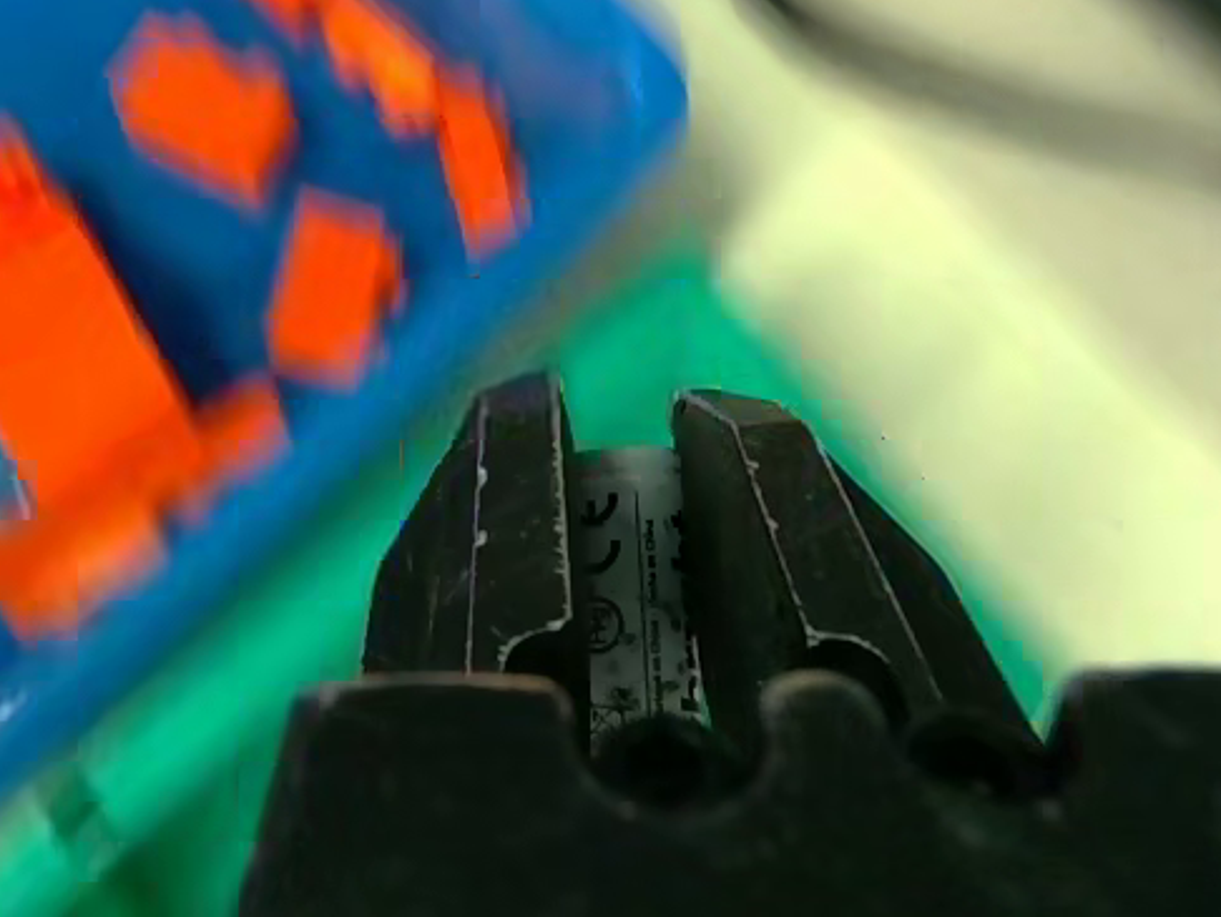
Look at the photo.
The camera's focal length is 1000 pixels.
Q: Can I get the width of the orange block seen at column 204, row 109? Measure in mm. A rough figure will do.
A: 29
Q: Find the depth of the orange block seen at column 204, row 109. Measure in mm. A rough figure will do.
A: 210
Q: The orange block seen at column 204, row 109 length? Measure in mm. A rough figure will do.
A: 42
